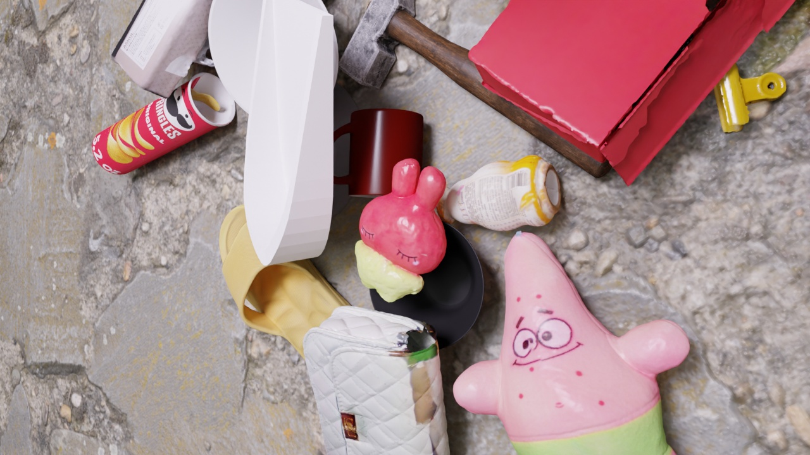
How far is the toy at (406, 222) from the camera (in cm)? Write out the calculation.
Opposite edges: (403, 159), (402, 298)
Physical size parallel to the image plane ~ 12.6 cm
Apparent size = sqrt((403 - 402)**2 + (298 - 159)**2) = 139 px
Focal length ~ 580 px
Distance = focal length * physical size / apparent size = 580 * 12.6 / 139 = 52.6 cm
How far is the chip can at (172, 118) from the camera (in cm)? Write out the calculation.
Opposite edges: (100, 166), (227, 90)
Physical size parallel to the image plane ~ 19.8 cm
Apparent size = sqrt((227 - 100)**2 + (166 - 90)**2) = 148 px
Distance = focal length * physical size / apparent size = 580 * 19.8 / 148 = 77.6 cm
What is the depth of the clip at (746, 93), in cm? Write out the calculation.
Opposite edges: (722, 131), (784, 78)
Physical size parallel to the image plane ~ 6.1 cm
Apparent size = sqrt((784 - 722)**2 + (131 - 78)**2) = 82 px
Distance = focal length * physical size / apparent size = 580 * 6.1 / 82 = 43.1 cm
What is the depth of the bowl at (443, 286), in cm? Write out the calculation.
Opposite edges: (374, 309), (460, 232)
Physical size parallel to the image plane ~ 11.2 cm
Apparent size = sqrt((460 - 374)**2 + (309 - 232)**2) = 115 px
Distance = focal length * physical size / apparent size = 580 * 11.2 / 115 = 56.5 cm
